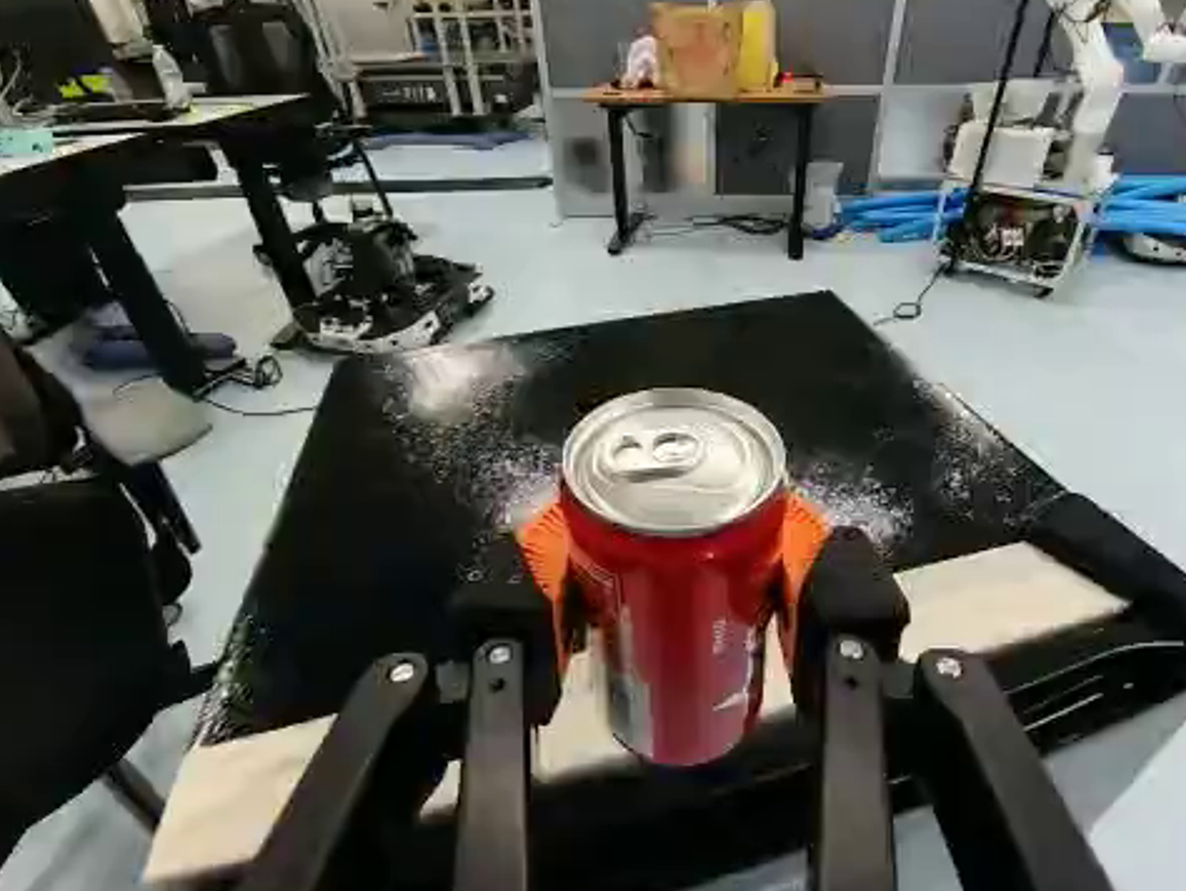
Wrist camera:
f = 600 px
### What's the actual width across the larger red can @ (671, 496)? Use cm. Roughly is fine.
Somewhere near 5 centimeters.

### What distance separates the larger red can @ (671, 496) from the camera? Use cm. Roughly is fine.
The depth is 14 centimeters.

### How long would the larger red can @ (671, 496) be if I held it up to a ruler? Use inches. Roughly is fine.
That's around 4 inches.

